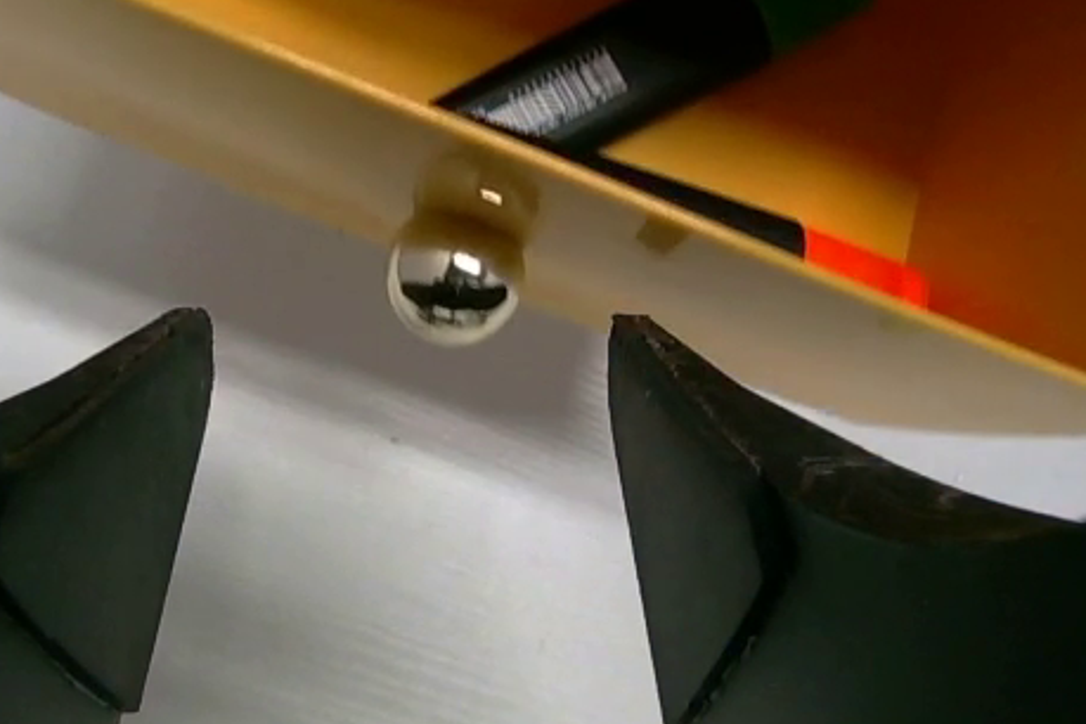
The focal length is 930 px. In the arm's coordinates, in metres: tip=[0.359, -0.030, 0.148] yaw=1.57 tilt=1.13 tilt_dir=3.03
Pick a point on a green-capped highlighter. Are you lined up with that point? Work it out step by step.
Green-capped highlighter: pixel (694, 34)
Spot straight below the gripper: (405, 333)
Offset right in the picture ≈ 0.064 m
Offset up in the picture ≈ 0.067 m
Picture right, in the arm's axes = (cos(yaw), sin(yaw)) = (cos(1.57), sin(1.57)) = (0.001, 1.000)
Picture up, in the arm's axes = (-sin(yaw), cos(yaw)) = (-1.000, 0.001)
Move = offset right · picture right + offset up · picture up = 0.064 · (0.001, 1.000) + 0.067 · (-1.000, 0.001) = (-0.067, 0.064) m
New position = tip + move = (0.359, -0.030) + (-0.067, 0.064) = (0.292, 0.034) m
Distance to move = √((-0.067)² + 0.064²) = 0.093 m
Lined up (within 0.02 m)? 0.093 ≥ 0.02, so no
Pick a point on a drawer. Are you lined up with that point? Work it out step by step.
Drawer: pixel (176, 55)
Spot straight below the gripper: (405, 333)
Offset right in the picture ≈ -0.037 m
Offset up in the picture ≈ 0.033 m
Picture right, in the arm's axes = (cos(yaw), sin(yaw)) = (cos(1.57), sin(1.57)) = (0.001, 1.000)
Picture up, in the arm's axes = (-sin(yaw), cos(yaw)) = (-1.000, 0.001)
Move = offset right · picture right + offset up · picture up = -0.037 · (0.001, 1.000) + 0.033 · (-1.000, 0.001) = (-0.033, -0.037) m
New position = tip + move = (0.359, -0.030) + (-0.033, -0.037) = (0.326, -0.067) m
Distance to move = √((-0.033)² + (-0.037)²) = 0.050 m
Lined up (within 0.02 m)? 0.050 ≥ 0.02, so no
